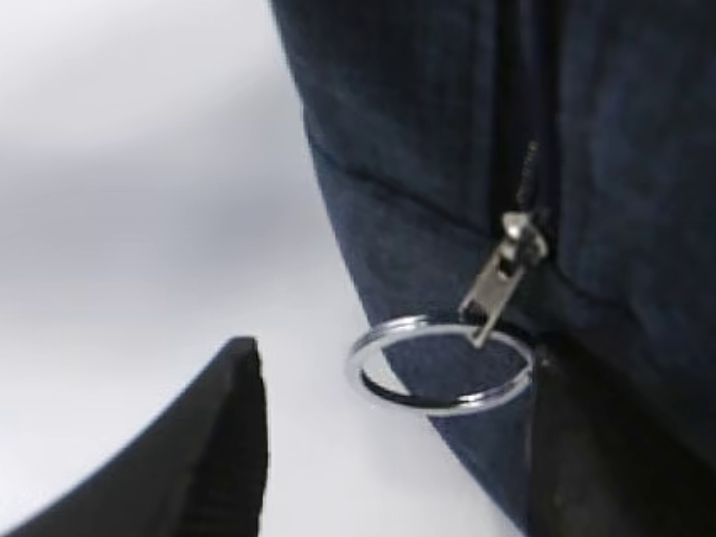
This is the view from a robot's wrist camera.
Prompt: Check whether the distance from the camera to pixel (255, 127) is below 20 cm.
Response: Nope

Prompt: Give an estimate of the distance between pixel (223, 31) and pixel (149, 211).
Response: Approximately 7.5 cm

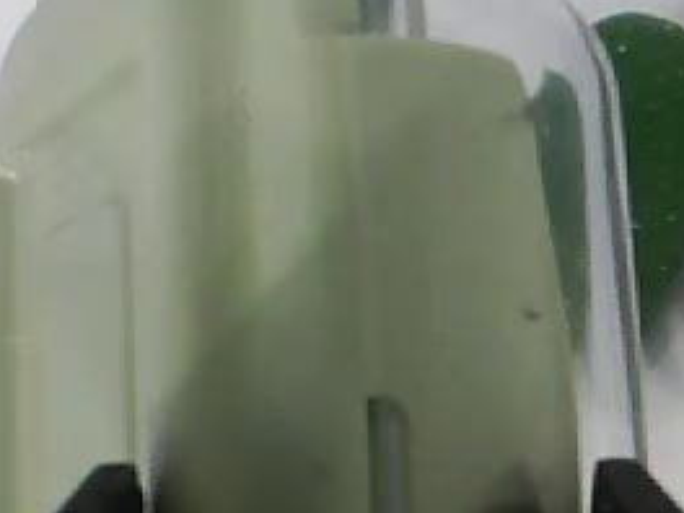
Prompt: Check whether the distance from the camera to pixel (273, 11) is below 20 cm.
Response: Yep

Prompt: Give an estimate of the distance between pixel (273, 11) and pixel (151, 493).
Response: Approximately 4.2 cm

